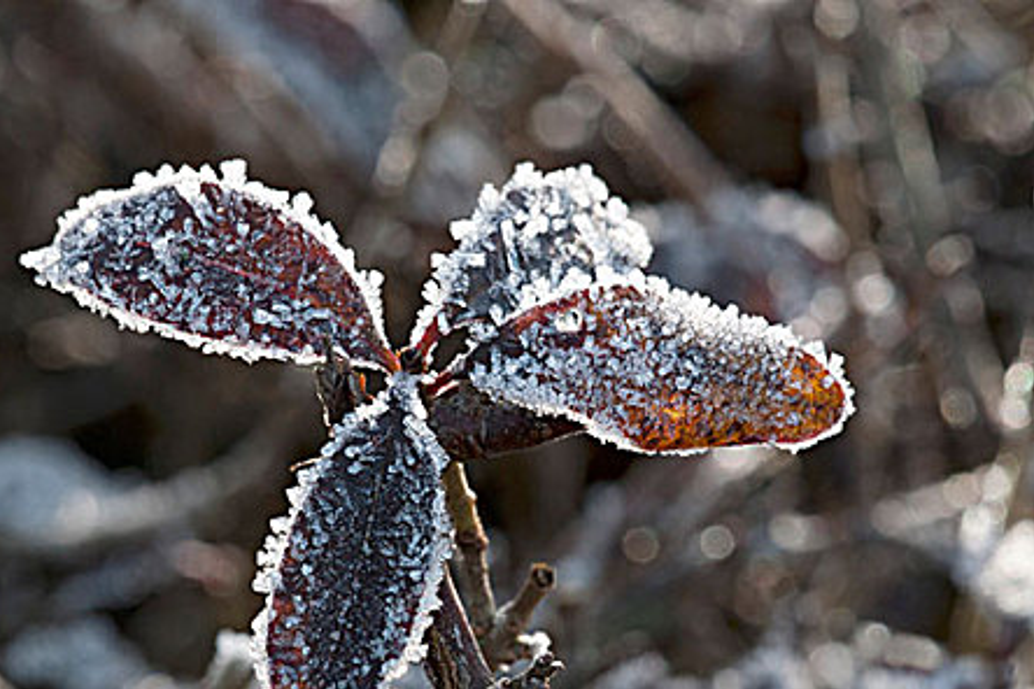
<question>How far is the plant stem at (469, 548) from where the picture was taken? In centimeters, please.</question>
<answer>19.3 cm</answer>
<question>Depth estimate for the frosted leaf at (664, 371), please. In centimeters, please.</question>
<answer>16.8 cm</answer>
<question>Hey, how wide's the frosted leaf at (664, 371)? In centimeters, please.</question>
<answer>1.1 cm</answer>
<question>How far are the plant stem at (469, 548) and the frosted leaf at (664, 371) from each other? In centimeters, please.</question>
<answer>3.2 cm</answer>
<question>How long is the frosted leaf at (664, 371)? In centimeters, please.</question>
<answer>2.7 cm</answer>
